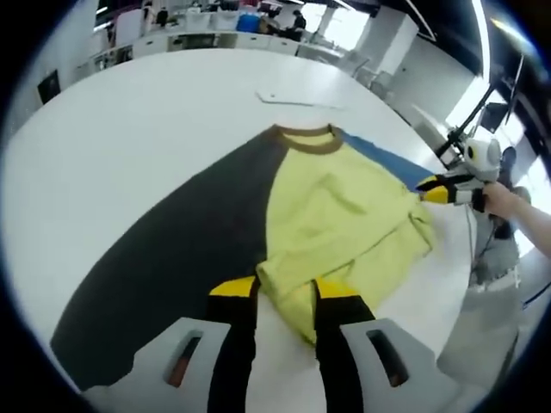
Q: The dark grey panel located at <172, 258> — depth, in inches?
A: Its depth is about 5 in.
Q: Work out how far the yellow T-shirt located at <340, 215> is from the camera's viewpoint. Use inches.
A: 8 in from the camera.
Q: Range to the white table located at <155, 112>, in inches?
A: Its depth is about 9 in.
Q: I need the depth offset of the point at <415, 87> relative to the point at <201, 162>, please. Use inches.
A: 109 in, approximately.
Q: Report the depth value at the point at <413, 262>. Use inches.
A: 8 in or so.
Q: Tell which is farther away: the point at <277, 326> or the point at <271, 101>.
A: Farther: the point at <271, 101>
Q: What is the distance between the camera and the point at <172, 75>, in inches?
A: About 13 in.
